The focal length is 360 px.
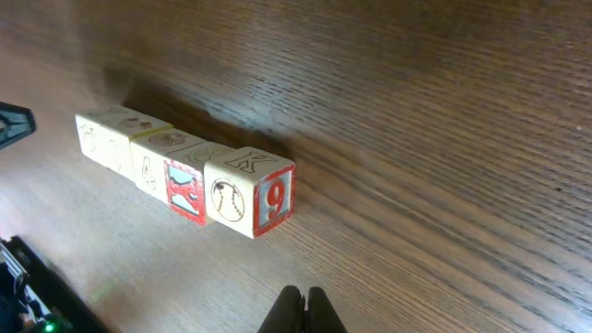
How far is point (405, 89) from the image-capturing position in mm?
127

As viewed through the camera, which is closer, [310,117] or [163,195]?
[310,117]

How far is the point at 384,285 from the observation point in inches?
6.19

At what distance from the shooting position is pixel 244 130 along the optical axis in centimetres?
18.2

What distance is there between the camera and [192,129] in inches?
8.15

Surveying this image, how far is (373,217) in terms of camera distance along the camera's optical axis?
0.15 m

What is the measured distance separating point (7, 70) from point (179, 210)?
0.31 m

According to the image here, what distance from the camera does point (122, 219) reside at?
0.30 metres

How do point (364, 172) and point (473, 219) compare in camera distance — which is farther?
point (364, 172)

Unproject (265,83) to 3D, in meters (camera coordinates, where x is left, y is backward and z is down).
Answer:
(0.014, -0.165, -0.038)

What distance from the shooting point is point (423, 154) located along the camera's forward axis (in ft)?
0.43

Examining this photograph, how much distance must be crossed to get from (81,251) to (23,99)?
0.17 m

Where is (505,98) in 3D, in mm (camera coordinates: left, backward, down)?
(-65, -110, -21)

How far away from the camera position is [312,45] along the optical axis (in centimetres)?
14.5

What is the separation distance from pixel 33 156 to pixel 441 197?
42.5 centimetres

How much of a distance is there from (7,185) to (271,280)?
475 mm

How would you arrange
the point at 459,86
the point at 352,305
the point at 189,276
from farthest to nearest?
1. the point at 189,276
2. the point at 352,305
3. the point at 459,86

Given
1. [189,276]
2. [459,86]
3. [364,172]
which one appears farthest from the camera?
[189,276]

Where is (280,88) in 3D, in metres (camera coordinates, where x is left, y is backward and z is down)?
(0.007, -0.161, -0.035)

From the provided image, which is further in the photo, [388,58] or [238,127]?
[238,127]

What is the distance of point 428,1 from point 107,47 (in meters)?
0.21

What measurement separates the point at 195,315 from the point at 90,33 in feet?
0.71

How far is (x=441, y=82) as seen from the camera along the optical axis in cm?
11.9
